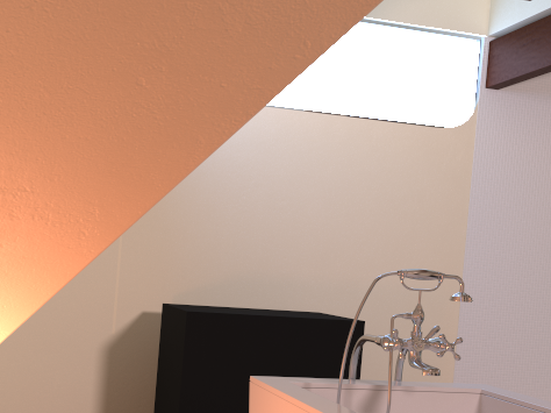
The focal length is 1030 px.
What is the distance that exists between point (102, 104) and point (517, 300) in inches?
199

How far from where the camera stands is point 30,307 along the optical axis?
2303 mm

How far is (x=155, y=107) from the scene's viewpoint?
1724mm

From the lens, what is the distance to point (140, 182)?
6.25ft

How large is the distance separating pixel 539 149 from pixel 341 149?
1.32 m

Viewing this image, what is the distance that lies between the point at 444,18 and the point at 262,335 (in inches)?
101

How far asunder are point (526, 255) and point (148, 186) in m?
4.85

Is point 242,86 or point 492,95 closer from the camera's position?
point 242,86

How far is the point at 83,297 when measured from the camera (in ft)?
18.8

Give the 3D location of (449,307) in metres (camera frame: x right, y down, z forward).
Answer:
(1.07, 0.62, 6.27)

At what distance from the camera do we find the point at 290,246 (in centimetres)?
604

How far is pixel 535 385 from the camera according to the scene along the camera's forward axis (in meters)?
6.40

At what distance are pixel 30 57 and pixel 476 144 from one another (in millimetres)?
5013

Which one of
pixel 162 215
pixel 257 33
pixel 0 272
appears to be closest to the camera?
pixel 257 33

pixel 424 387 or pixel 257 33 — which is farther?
pixel 424 387

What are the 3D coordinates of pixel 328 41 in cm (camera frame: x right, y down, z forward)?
(8, -25, 161)

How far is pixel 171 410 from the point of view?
4.94 m

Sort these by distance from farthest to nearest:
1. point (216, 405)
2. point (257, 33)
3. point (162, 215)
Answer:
1. point (162, 215)
2. point (216, 405)
3. point (257, 33)

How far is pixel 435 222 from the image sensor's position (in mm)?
6268

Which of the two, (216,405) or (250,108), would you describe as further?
(216,405)

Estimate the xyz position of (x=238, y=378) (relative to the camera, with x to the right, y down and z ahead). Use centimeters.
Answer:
(-17, 81, 480)

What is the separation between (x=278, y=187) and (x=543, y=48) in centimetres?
169

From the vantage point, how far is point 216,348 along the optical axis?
4783 mm
